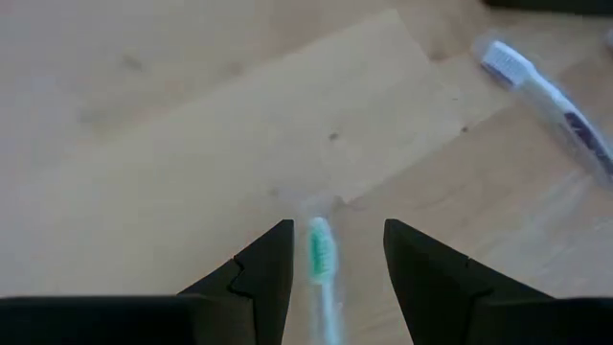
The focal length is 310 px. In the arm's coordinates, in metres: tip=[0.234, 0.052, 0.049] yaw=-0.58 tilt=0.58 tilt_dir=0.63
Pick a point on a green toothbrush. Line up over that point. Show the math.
Green toothbrush: pixel (321, 258)
Going straight down, the gripper lands at: (305, 231)
Gap right in the image ≈ 0.007 m
Gap up in the image ≈ -0.013 m
Image right, in the arm's axes = (cos(yaw), sin(yaw)) = (cos(-0.58), sin(-0.58)) = (0.836, -0.548)
Image up, in the arm's axes = (-sin(yaw), cos(yaw)) = (0.548, 0.836)
Move = gap right * image right + gap up * image up = 0.007 * (0.836, -0.548) + (-0.013) * (0.548, 0.836) = (-0.001, -0.015) m
Target = tip + move = (0.234, 0.052) + (-0.001, -0.015) = (0.233, 0.037) m
Distance to move = sqrt((-0.001)^2 + (-0.015)^2) = 0.015 m
Lined up before the move (within 0.02 m)? 0.015 < 0.02, so yes
